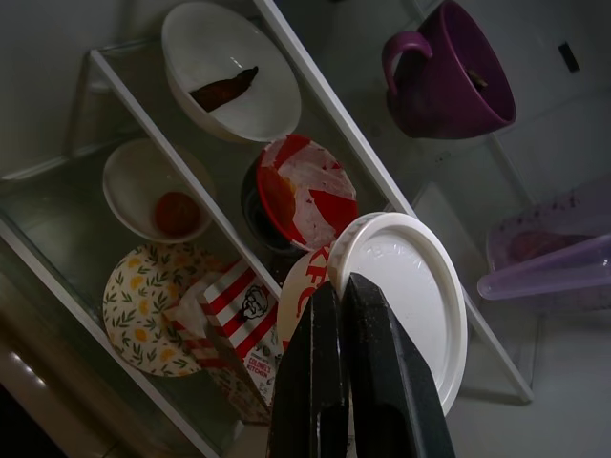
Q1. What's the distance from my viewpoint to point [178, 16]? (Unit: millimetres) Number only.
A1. 351

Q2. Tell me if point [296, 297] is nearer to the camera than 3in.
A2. no

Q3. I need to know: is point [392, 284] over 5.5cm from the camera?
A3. yes

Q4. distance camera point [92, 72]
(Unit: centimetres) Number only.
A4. 36.6

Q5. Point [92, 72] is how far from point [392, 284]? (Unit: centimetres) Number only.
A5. 36.7

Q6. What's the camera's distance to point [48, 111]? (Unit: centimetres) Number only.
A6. 38.1

